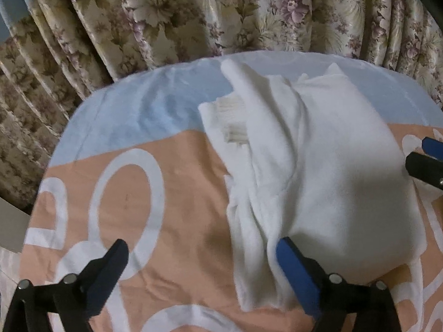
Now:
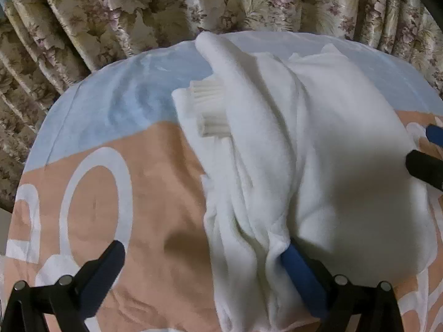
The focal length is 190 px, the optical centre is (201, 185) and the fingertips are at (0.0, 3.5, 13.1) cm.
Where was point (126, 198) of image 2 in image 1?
[158, 192]
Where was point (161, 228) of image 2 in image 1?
[190, 217]
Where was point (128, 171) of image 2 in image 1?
[160, 170]
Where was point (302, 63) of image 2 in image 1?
[307, 85]
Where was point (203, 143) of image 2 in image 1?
[228, 148]
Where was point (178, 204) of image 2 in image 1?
[205, 197]
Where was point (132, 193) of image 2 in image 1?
[164, 188]
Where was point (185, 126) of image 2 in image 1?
[211, 134]
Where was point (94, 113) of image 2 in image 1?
[123, 118]
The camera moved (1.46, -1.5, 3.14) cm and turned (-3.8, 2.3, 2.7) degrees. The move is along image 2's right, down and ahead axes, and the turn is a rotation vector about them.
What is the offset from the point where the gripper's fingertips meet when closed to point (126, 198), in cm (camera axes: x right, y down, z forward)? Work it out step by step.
Same point in image 1: (158, 192)
Lens distortion: too large to triangulate
Estimated depth ≈ 15.9 cm
Right of the camera ≈ -6.6 cm
Down from the camera ≈ 1.2 cm
From the fingertips = (right, down, depth) - fingertips = (-6.6, 1.2, 15.9) - (0.0, 3.5, 13.1) = (-6.6, -2.3, 2.8) cm
Is that point where the fingertips would close? no
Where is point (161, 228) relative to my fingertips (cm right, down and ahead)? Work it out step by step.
Same point in image 1: (190, 217)
Lens distortion: small
Corrected for the turn = (190, 217) rotated by (3.8, -2.3, -2.7) degrees = (184, 205)
Disparity in x = 184 - 161 = 23 px
Pixels from centre = 184 - 201 = -17 px
Depth = (focal length · move right - pixels from centre · move ahead) / disparity = (190 · 1.46 - (-17) · 3.14) / 23 = (277.4 - (-53.38)) / 23 = 330.78 / 23 = 14.4 cm
Right of the camera ≈ -3.1 cm
Down from the camera ≈ 3.4 cm
From the fingertips = (right, down, depth) - fingertips = (-3.1, 3.4, 14.4) - (0.0, 3.5, 13.1) = (-3.1, -0.1, 1.3) cm
Is that point where the fingertips would close? maybe
